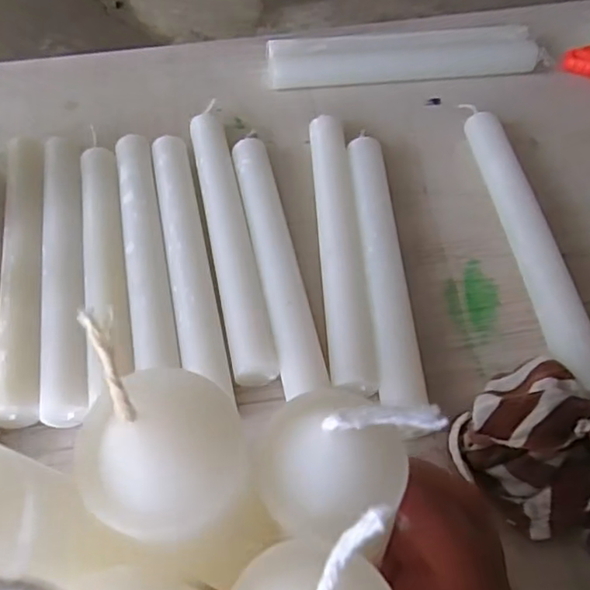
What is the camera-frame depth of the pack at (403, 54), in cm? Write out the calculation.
Edge pixels: (267, 64), (539, 48)
Real size across the line of sight ≈ 25.8 cm
Size in pixels = √((539 − 267)² + (64 − 48)²) = 272 px
Focal length ≈ 600 px
Distance from the camera = focal length × real size / size in pixels = 600 × 25.8 / 272 = 56.9 cm
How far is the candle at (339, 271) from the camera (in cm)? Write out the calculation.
Edge pixels: (325, 115), (355, 386)
Real size across the line of sight ≈ 20.5 cm
Size in pixels = √((355 − 325)² + (386 − 115)²) = 273 px
Distance from the camera = focal length × real size / size in pixels = 600 × 20.5 / 273 = 45.1 cm
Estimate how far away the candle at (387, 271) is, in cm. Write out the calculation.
Edge pixels: (360, 136), (404, 405)
Real size across the line of sight ≈ 20.0 cm
Size in pixels = √((404 − 360)² + (405 − 136)²) = 273 px
Distance from the camera = focal length × real size / size in pixels = 600 × 20.0 / 273 = 44.0 cm
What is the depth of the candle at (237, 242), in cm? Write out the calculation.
Edge pixels: (208, 106), (258, 386)
Real size across the line of sight ≈ 22.0 cm
Size in pixels = √((258 − 208)² + (386 − 106)²) = 284 px
Distance from the camera = focal length × real size / size in pixels = 600 × 22.0 / 284 = 46.5 cm
